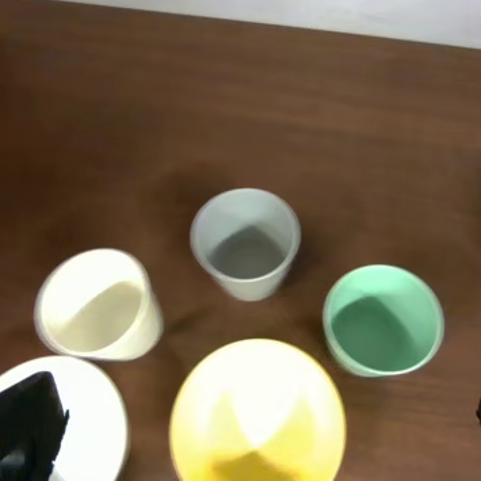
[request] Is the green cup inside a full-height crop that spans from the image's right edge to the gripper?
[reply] Yes.
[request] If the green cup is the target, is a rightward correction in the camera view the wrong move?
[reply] No.
